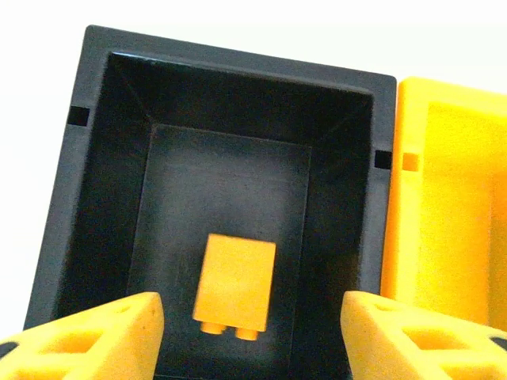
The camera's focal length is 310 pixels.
### How wide does the yellow lego at x=235, y=289 measure? I need it in cm. Number only.
3.5

### The yellow lego at x=235, y=289 is how far from the camera? I need it in cm. Number only.
15.0

### What depth does the camera see the black container at x=96, y=199 at? I need it in cm. Number only.
12.0

